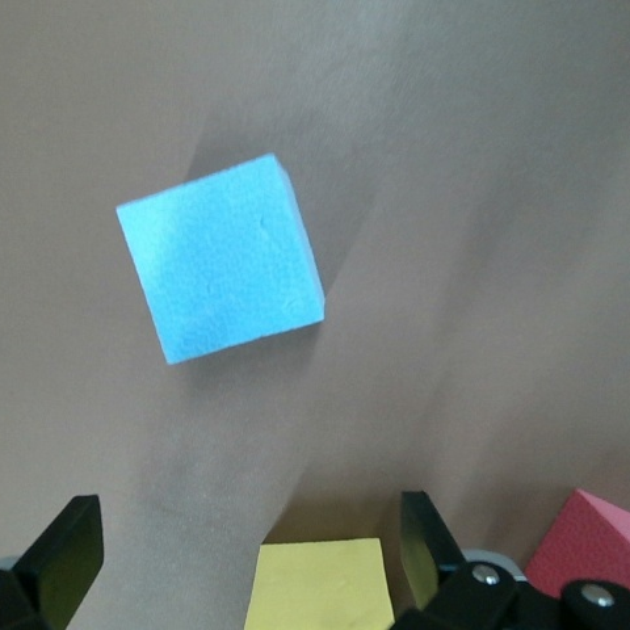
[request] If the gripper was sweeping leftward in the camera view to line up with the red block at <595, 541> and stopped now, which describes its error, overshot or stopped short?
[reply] overshot
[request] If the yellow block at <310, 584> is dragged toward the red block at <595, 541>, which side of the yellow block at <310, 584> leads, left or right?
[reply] right
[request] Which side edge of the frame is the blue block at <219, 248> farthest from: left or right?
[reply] right
